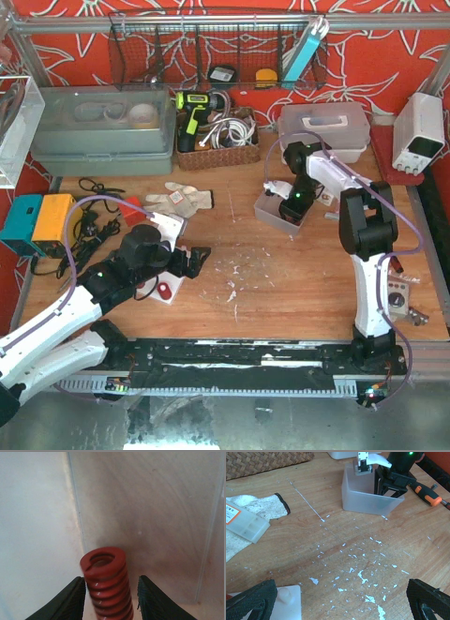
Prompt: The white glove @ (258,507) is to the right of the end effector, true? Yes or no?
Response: no

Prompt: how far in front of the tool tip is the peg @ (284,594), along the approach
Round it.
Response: 0.06 m

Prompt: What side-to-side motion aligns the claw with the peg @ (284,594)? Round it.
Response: 0.08 m to the left

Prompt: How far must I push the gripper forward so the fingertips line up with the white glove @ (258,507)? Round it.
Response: 0.22 m

